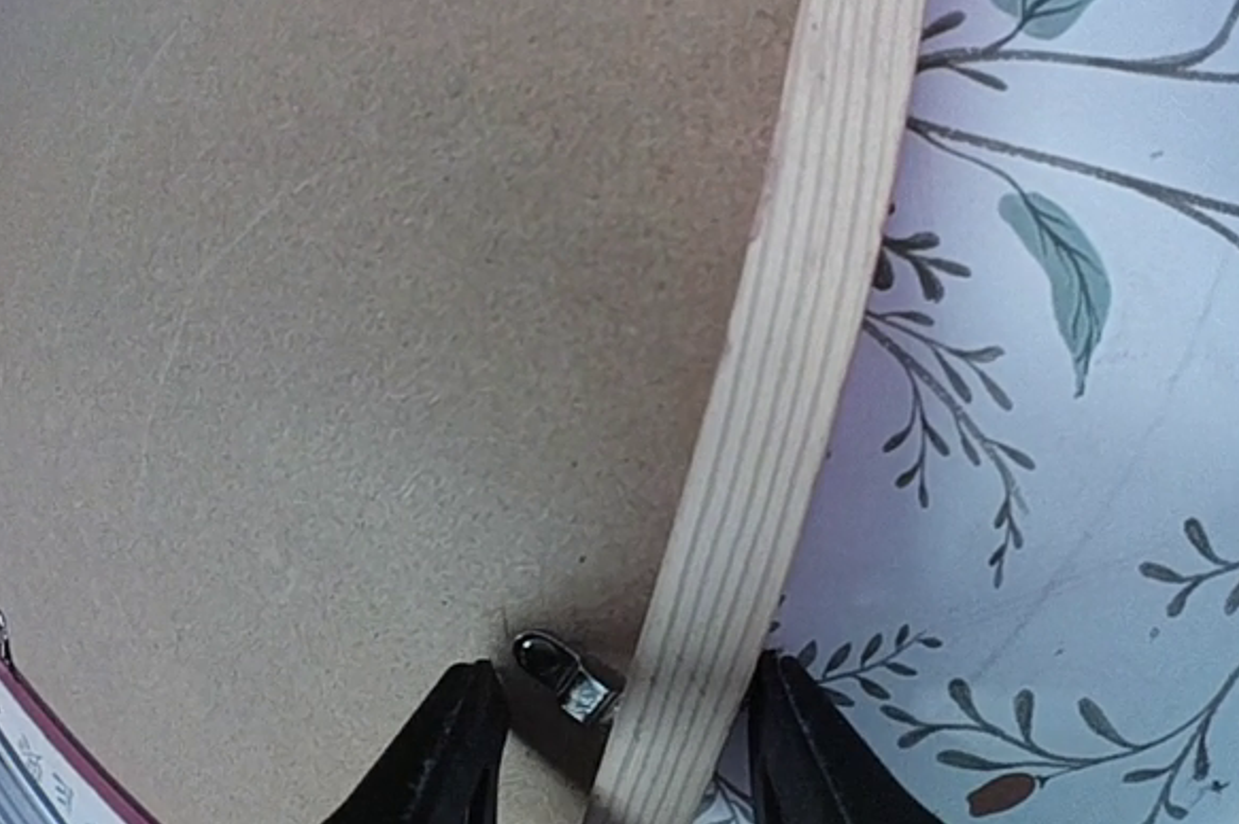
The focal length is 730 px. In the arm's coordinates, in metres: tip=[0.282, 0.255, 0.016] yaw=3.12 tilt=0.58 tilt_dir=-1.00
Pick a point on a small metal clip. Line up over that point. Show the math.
Small metal clip: pixel (587, 687)
Spot straight below the gripper: (621, 694)
Error right in the image ≈ -0.008 m
Error up in the image ≈ -0.002 m
Image right, in the arm's axes = (cos(yaw), sin(yaw)) = (cos(3.12), sin(3.12)) = (-1.000, 0.022)
Image up, in the arm's axes = (-sin(yaw), cos(yaw)) = (-0.022, -1.000)
Move = error right × image right + error up × image up = -0.008 × (-1.000, 0.022) + (-0.002) × (-0.022, -1.000) = (0.008, 0.002) m
Target = tip + move = (0.282, 0.255) + (0.008, 0.002) = (0.290, 0.257) m
Distance to move = √(0.008² + 0.002²) = 0.008 m
Lined up before the move (within 0.02 m)? 0.008 < 0.02, so yes
